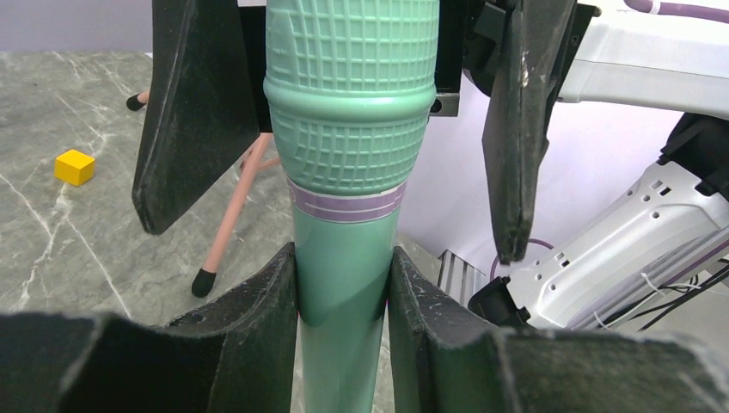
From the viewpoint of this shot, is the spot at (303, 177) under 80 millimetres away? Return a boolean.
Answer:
false
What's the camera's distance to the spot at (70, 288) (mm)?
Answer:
~321 millimetres
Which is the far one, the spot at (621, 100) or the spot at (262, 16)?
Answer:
the spot at (621, 100)
